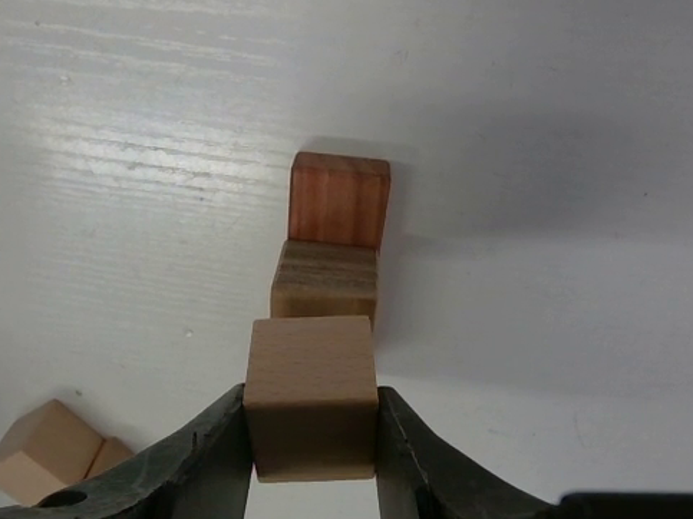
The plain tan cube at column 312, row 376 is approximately 1.2 inches in width.
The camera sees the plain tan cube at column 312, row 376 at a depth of 5.3 inches.
